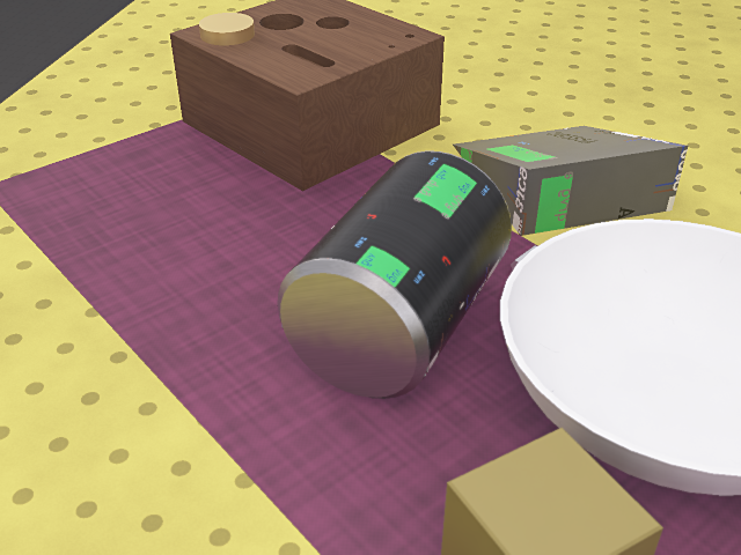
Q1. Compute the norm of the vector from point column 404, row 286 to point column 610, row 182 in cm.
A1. 19

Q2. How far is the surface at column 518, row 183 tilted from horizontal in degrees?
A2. 90

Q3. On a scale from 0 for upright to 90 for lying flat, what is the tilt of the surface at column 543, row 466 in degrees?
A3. 90

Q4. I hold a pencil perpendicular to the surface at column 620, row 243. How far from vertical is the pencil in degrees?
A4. 69

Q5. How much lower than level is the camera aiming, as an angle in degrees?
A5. 38

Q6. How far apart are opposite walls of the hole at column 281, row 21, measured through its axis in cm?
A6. 3

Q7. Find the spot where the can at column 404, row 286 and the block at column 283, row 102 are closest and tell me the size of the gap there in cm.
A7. 8

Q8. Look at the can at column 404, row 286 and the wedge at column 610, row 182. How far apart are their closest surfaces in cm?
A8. 5

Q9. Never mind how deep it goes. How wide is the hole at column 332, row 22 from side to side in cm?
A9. 2

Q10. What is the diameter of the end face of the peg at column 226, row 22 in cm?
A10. 4

